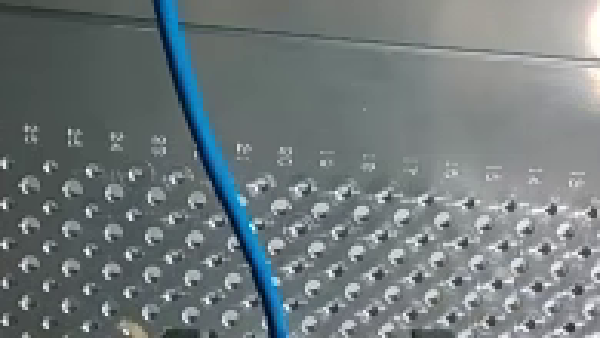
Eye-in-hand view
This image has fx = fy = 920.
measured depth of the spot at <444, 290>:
45.6 centimeters
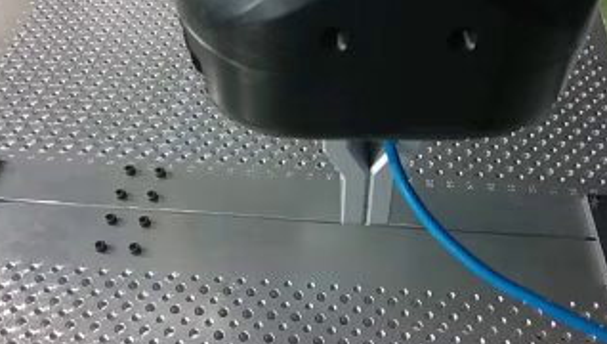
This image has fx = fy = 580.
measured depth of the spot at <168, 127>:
62.2 centimeters
